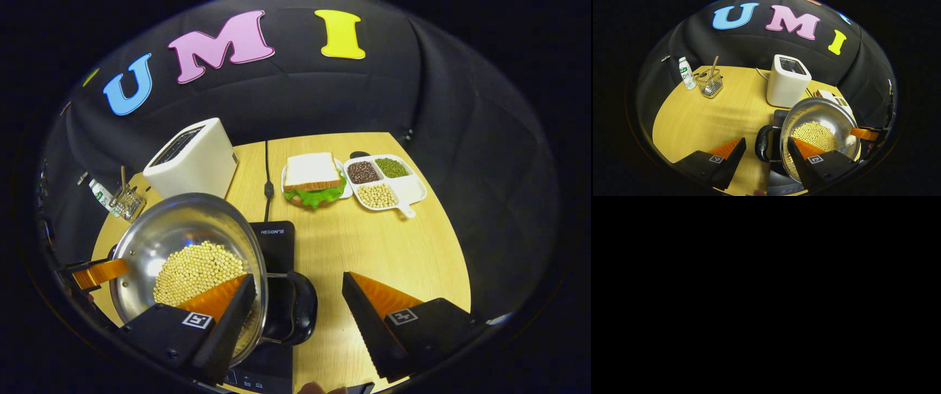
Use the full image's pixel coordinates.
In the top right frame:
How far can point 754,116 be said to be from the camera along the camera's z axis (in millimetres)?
290

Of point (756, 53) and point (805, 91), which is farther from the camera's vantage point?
point (756, 53)

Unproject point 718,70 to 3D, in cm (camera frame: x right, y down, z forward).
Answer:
(-19.8, -14.2, 30.3)

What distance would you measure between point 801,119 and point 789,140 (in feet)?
0.348

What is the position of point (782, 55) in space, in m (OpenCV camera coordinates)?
(0.071, -0.219, 0.330)

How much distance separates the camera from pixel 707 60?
51.9 cm

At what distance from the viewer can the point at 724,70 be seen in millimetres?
498

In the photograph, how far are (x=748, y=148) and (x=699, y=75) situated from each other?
0.348 metres

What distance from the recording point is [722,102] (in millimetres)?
313

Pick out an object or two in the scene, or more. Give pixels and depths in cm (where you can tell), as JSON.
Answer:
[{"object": "white toaster", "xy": [788, 80], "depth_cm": 22.8}, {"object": "wire caddy", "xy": [709, 82]}, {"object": "steel pot", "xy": [824, 120], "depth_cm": 22.8}, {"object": "light wooden table", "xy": [707, 120], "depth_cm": 24.5}]

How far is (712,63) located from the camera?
0.549 m

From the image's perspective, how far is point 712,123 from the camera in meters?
0.240

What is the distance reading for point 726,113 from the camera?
0.922 feet

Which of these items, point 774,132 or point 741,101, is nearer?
point 774,132

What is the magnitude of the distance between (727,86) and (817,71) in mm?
695

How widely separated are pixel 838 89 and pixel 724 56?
1158 millimetres

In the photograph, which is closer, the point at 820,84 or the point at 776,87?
the point at 776,87

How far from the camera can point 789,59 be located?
1.045 ft
